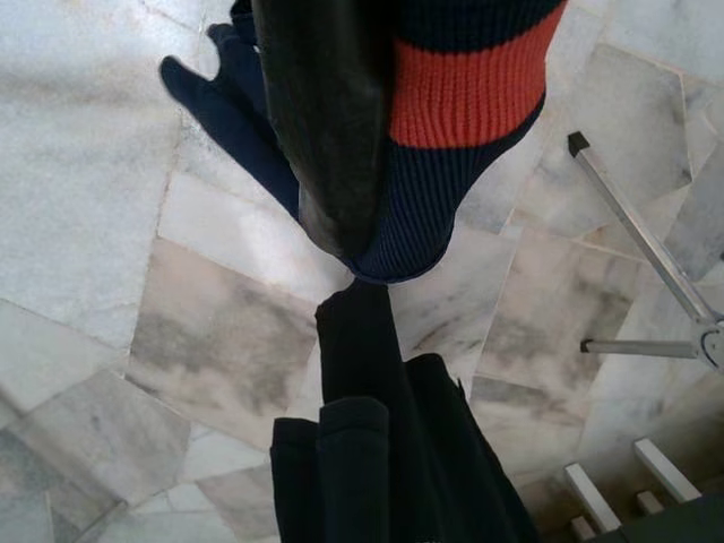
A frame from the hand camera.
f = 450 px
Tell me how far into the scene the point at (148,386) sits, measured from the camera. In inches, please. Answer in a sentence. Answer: The camera sees the point at (148,386) at a depth of 31.6 inches.
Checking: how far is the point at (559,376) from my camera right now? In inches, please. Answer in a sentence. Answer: The point at (559,376) is at a depth of 37.1 inches.
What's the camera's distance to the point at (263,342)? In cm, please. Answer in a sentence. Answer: In this image, the depth of the point at (263,342) is roughly 79.9 centimetres.
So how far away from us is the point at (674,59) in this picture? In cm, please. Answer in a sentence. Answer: The point at (674,59) sits 69.0 centimetres from the camera.
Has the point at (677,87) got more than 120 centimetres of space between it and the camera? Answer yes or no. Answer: No
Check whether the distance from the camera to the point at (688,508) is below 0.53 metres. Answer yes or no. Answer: No
